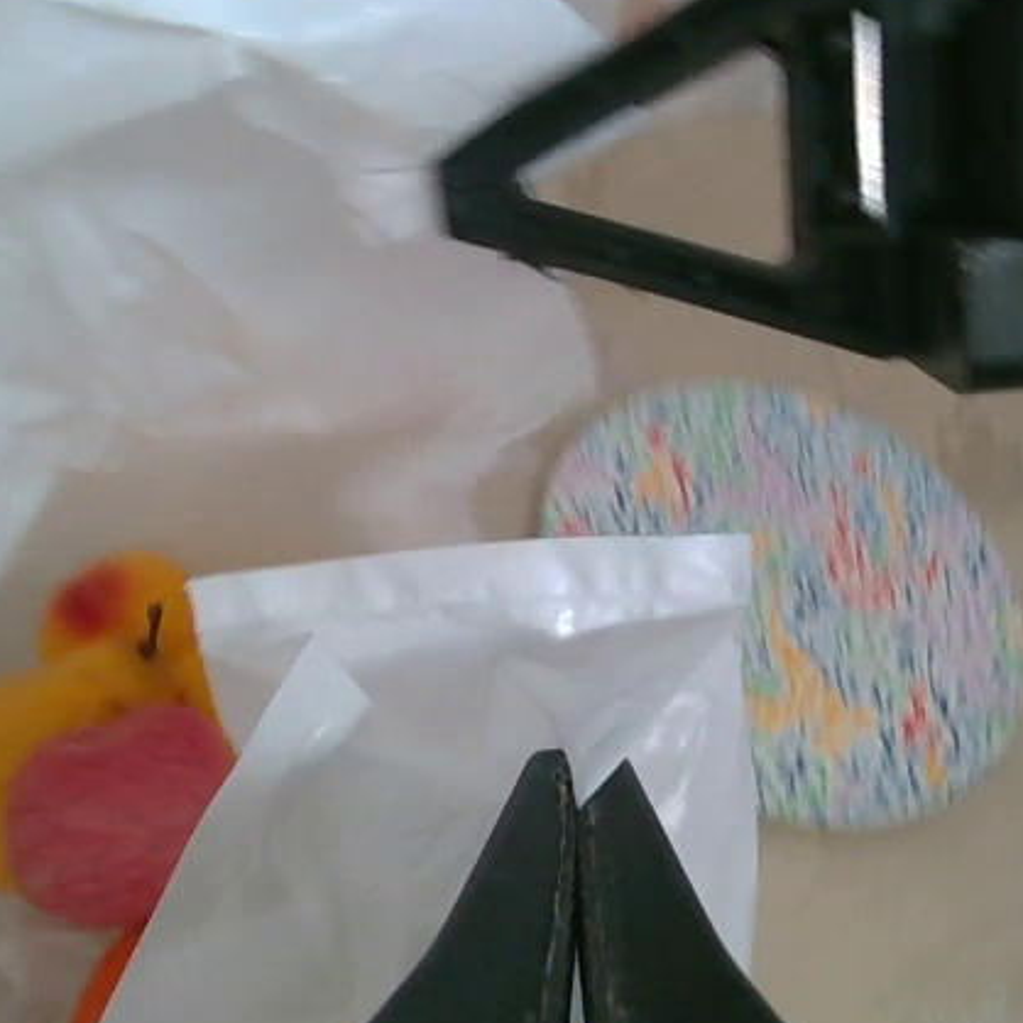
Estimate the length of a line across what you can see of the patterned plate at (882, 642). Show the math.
Physical span ≈ 25.4 cm
Edges: (657, 391), (966, 789)
Span in pixels = sqrt((966 - 657)^2 + (789 - 391)^2) = 504 px
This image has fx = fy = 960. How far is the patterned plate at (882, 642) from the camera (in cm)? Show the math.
Depth = focal length * physical span / span in pixels = 960 * 25.4 / 504 = 48.4 cm
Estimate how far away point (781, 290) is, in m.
0.149
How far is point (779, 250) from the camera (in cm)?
66.8
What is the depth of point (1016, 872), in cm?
41.4
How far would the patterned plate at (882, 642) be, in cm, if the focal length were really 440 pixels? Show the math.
Depth = focal length * physical span / span in pixels = 440 * 25.4 / 504 = 22.2 cm
